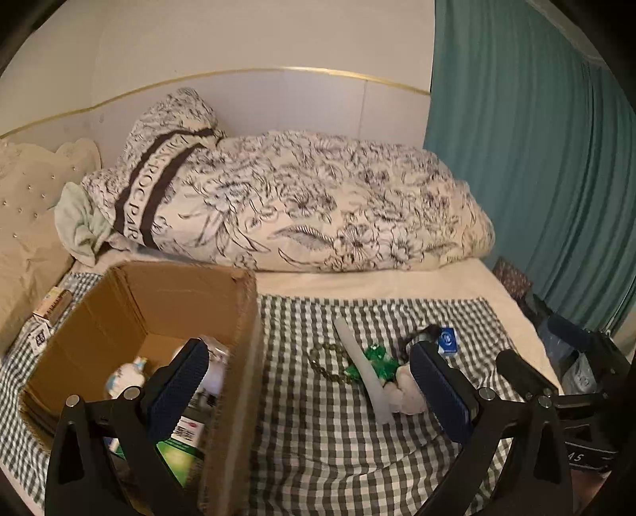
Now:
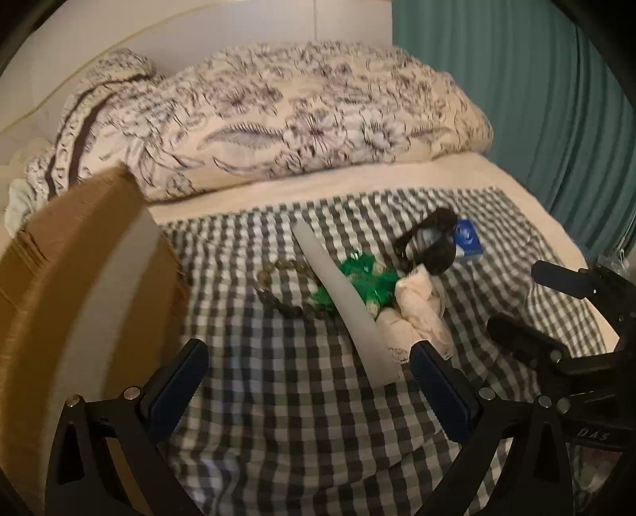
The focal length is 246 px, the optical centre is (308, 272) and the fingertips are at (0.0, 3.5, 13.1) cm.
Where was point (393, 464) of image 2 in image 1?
[385, 466]
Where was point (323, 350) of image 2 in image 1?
[349, 402]
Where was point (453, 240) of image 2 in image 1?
[438, 342]
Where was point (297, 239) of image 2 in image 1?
[336, 328]
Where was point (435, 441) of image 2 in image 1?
[409, 458]
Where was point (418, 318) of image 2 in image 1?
[407, 389]
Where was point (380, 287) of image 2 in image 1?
[387, 369]
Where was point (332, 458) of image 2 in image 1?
[351, 460]
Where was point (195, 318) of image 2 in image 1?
[267, 372]
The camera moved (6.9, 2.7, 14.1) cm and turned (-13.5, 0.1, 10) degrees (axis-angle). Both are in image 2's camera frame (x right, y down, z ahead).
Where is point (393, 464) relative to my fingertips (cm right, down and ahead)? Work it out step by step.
Match in image 1: (385, 466)
Lens distortion: too large to triangulate
Depth by eye ≈ 12.2 cm
Right of the camera ≈ 5.9 cm
Down from the camera ≈ 13.2 cm
Offset = (right, down, depth) - fingertips = (5.9, 13.2, 12.2) - (0.0, 3.5, 13.1) = (5.9, 9.7, -0.9) cm
Would closing now pinch that exact spot? no
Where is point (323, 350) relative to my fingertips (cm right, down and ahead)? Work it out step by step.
Match in image 1: (349, 402)
Lens distortion: too large to triangulate
Depth by eye ≈ 19.8 cm
Right of the camera ≈ 1.3 cm
Down from the camera ≈ 6.5 cm
Offset = (right, down, depth) - fingertips = (1.3, 6.5, 19.8) - (0.0, 3.5, 13.1) = (1.3, 3.0, 6.7) cm
Would closing now pinch that exact spot? no
